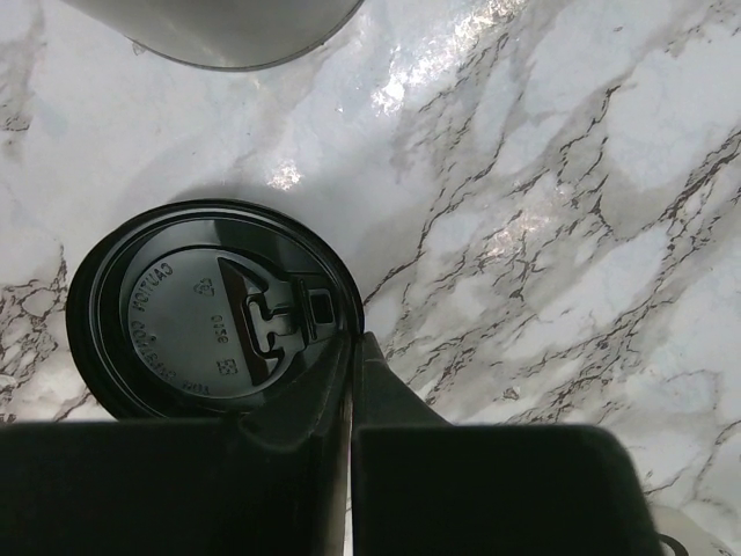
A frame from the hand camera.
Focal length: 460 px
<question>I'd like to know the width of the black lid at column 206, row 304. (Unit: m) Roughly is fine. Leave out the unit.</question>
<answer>0.10</answer>
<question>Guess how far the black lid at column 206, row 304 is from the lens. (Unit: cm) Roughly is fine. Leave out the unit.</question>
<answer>15</answer>
